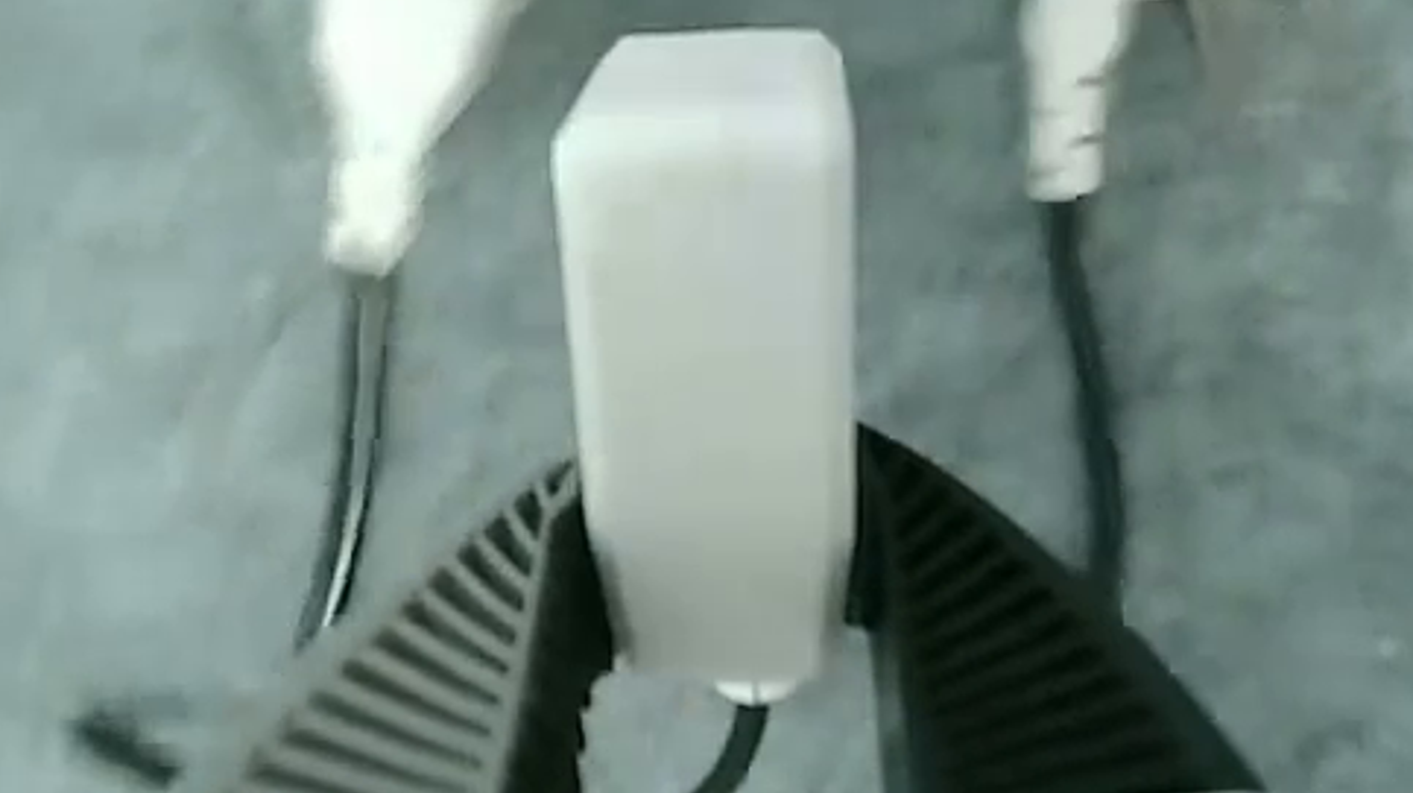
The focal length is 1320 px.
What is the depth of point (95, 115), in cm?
17.3
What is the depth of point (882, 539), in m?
0.107
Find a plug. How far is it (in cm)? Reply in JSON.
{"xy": [416, 19], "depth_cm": 15.5}
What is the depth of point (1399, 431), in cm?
16.6
